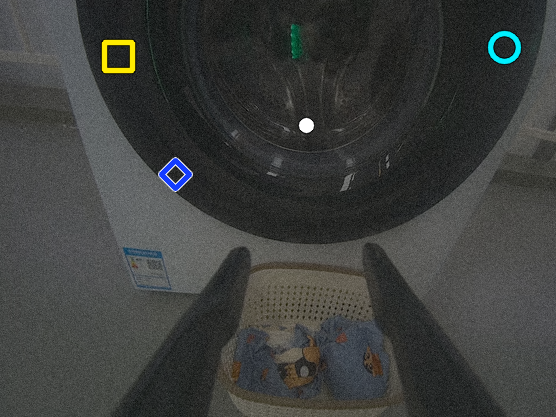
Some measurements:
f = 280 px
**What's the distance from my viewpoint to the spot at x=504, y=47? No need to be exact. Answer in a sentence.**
The z-distance from the camera to the spot at x=504, y=47 is 27 centimetres.

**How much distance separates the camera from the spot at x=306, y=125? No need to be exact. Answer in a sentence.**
Looking through the camera, the spot at x=306, y=125 is about 43 centimetres away.

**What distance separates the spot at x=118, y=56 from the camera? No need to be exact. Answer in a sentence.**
The distance between the lens and the spot at x=118, y=56 is 33 centimetres.

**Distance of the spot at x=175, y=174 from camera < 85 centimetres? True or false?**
True

